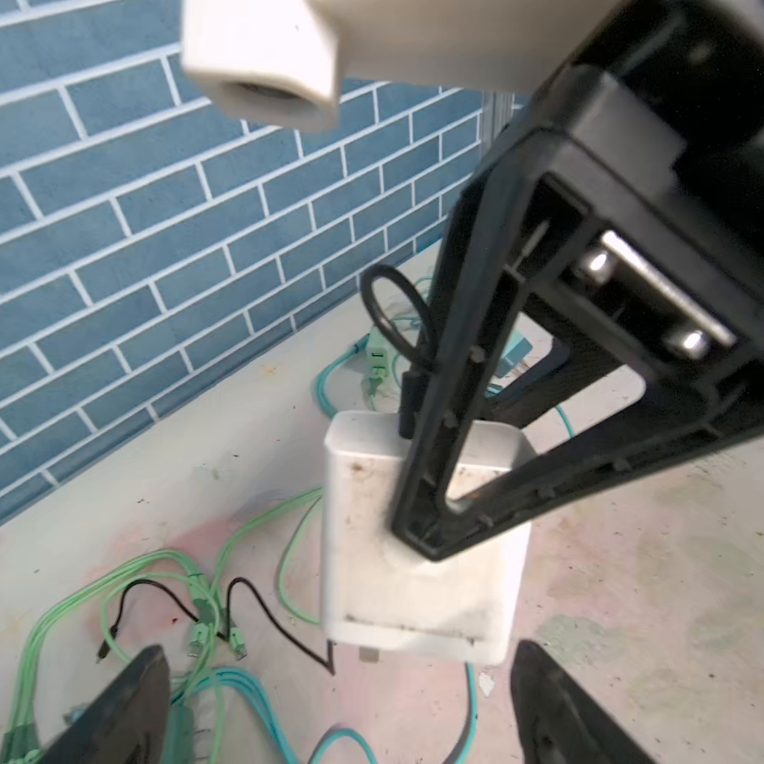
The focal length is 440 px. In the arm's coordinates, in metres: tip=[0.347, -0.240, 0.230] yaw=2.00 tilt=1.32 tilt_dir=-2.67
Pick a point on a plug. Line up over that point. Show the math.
Plug: at (419, 590)
Spot straight below the gripper: below the picture
Offset right in the picture ≈ 0.021 m
Offset up in the picture ≈ 0.019 m
Picture right, in the arm's axes = (cos(yaw), sin(yaw)) = (cos(2.00), sin(2.00)) = (-0.416, 0.909)
Picture up, in the arm's axes = (-sin(yaw), cos(yaw)) = (-0.909, -0.416)
Move = offset right × picture right + offset up × picture up = 0.021 × (-0.416, 0.909) + 0.019 × (-0.909, -0.416) = (-0.026, 0.011) m
New position = tip + move = (0.347, -0.240) + (-0.026, 0.011) = (0.321, -0.229) m
Distance to move = √((-0.026)² + 0.011²) = 0.028 m
Lined up before moving (within 0.02 m)? 0.028 ≥ 0.02, so no
